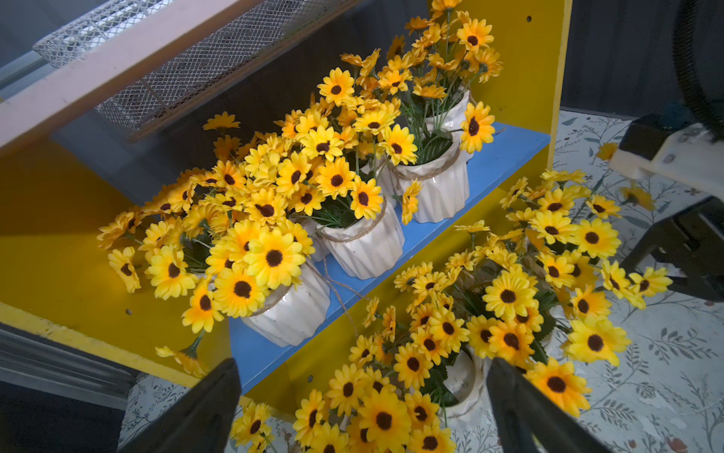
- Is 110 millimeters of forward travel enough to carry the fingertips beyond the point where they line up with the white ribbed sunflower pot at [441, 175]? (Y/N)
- N
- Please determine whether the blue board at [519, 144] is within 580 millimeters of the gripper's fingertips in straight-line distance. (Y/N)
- Y
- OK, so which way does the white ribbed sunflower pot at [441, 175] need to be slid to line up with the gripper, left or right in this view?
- Left
